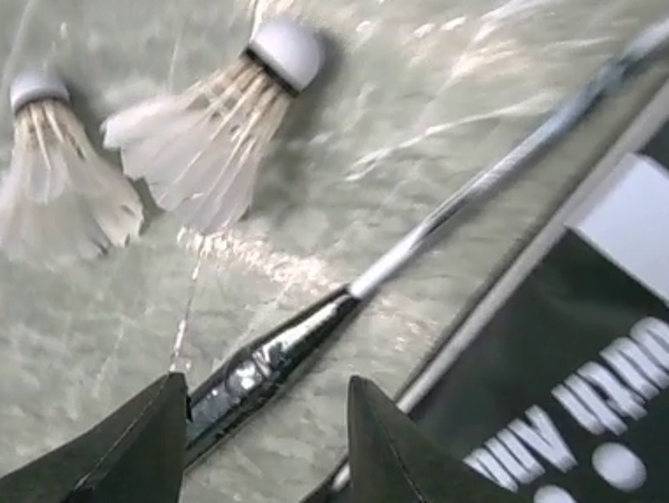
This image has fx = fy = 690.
What depth does the camera see the racket at [273, 366] at? Answer in a sentence.
Answer: From where the picture was taken, the racket at [273, 366] is about 27.6 cm away.
What's the distance between the spot at pixel [322, 461] and the racket at [273, 366]? Answer in a sentence.
Answer: A straight line from the spot at pixel [322, 461] to the racket at [273, 366] would be 5.4 cm long.
How far off is the spot at pixel [548, 92] from whoever took this picture? Answer in a sentence.
Answer: The distance between the camera and the spot at pixel [548, 92] comes out to 24.6 cm.
